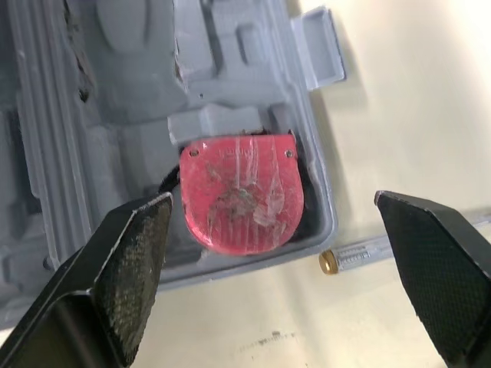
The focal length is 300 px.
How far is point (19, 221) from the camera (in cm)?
15.2
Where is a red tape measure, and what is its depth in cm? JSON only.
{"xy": [242, 202], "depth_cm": 14.7}
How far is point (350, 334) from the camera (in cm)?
17.1
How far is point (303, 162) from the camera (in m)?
0.165
